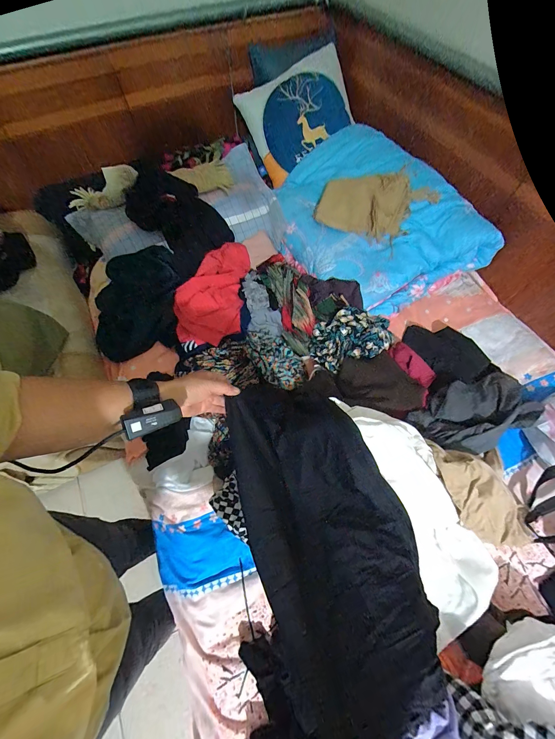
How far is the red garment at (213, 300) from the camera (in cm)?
89.7
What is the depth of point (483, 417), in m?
0.65
